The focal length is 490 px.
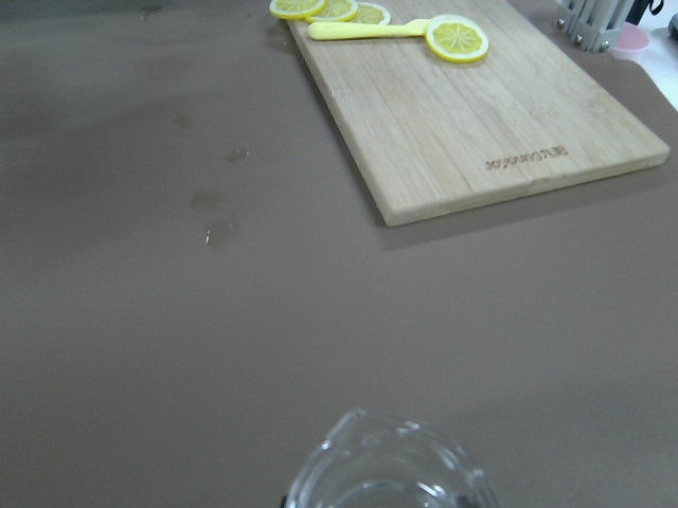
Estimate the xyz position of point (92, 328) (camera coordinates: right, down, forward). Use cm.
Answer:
(-14.7, 4.5, 29.2)

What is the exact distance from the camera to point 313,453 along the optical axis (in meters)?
0.251

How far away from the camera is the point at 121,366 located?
27.7cm

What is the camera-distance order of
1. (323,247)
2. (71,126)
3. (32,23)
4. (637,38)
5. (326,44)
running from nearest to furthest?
(323,247), (71,126), (326,44), (32,23), (637,38)

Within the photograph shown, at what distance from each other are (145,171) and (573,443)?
0.340 metres

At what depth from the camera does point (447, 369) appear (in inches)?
11.11

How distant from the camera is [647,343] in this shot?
29.6cm

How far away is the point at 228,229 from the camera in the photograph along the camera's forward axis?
1.127ft

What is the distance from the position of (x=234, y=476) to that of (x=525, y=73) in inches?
16.10

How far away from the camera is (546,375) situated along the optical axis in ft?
0.926

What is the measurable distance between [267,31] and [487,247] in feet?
1.112

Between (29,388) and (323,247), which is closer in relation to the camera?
(29,388)

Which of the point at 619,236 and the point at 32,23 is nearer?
the point at 619,236

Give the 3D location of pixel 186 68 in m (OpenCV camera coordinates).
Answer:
(-0.146, -0.176, 0.467)

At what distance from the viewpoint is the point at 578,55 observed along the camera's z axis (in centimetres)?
49.1

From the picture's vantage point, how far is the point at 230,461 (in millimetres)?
247

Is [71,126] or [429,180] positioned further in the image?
[71,126]

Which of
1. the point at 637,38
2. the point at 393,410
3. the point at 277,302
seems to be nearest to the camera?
the point at 393,410

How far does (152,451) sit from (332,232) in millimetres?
175

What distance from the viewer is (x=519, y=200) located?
1.212 ft

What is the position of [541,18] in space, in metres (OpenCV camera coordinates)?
(0.222, -0.258, 0.539)

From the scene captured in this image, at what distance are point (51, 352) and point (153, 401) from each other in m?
0.070

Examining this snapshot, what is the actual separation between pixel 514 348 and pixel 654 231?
156mm
